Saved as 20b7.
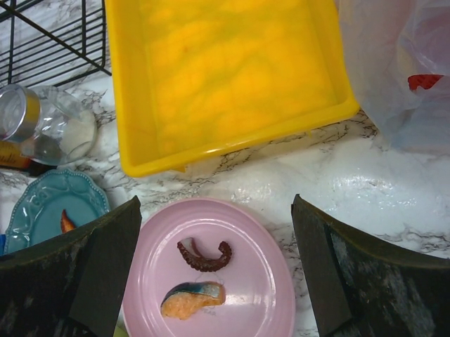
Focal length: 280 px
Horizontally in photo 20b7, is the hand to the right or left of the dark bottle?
right
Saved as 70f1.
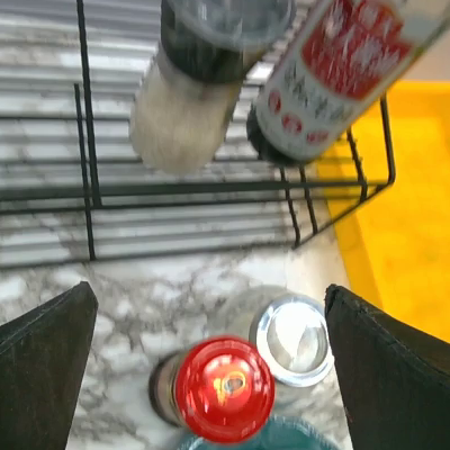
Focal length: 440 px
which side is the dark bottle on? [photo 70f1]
right
